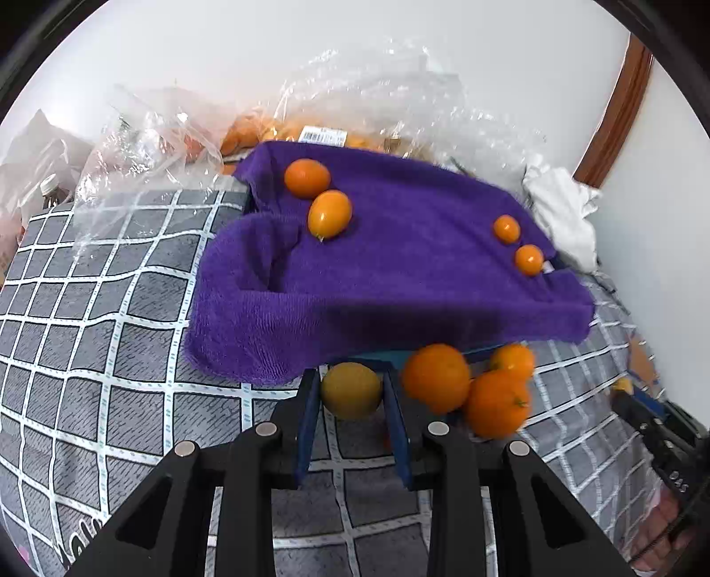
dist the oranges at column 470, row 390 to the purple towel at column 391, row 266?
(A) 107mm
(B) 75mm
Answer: A
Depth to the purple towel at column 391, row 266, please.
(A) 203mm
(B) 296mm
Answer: A
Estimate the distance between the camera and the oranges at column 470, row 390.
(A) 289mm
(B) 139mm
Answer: B
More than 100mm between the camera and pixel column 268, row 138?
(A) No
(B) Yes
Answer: B
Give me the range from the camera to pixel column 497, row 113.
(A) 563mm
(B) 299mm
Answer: B
